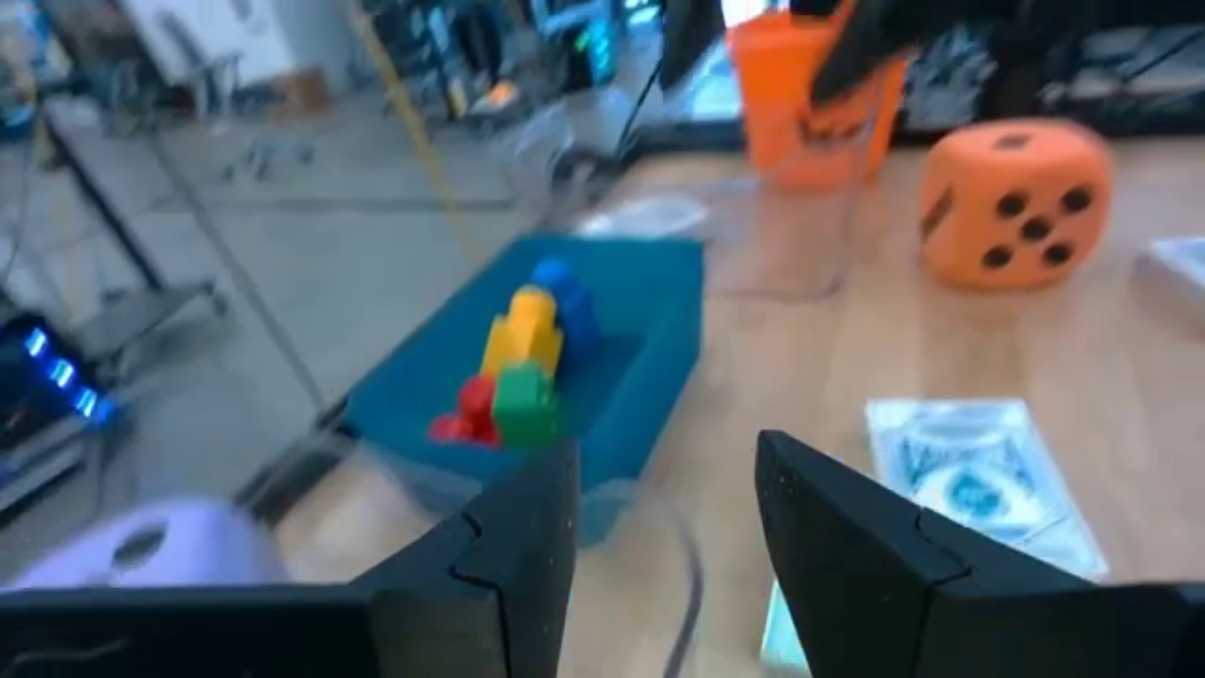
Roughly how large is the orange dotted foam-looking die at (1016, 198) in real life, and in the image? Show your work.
Real size ≈ 10.2 cm
Endpoints: (1016, 119), (1016, 287)
Size in pixels = 287 − 119 = 168 px
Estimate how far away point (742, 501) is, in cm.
27.8
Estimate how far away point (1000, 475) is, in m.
0.24
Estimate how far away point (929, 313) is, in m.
0.37
